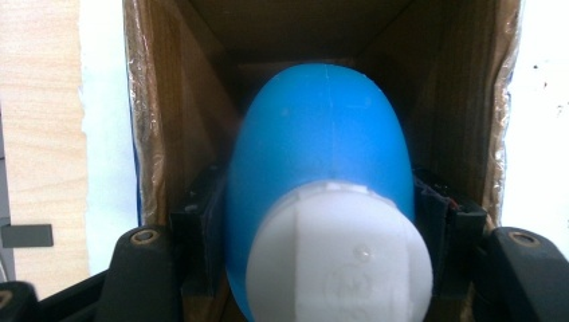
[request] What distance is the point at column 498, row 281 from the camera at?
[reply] Approx. 6.2 centimeters
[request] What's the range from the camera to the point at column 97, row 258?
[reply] Approx. 26.4 centimeters
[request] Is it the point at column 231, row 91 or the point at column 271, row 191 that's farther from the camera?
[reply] The point at column 231, row 91
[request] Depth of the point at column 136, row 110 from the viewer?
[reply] Approx. 7.7 centimeters
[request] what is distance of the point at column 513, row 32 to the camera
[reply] Approx. 7.5 centimeters
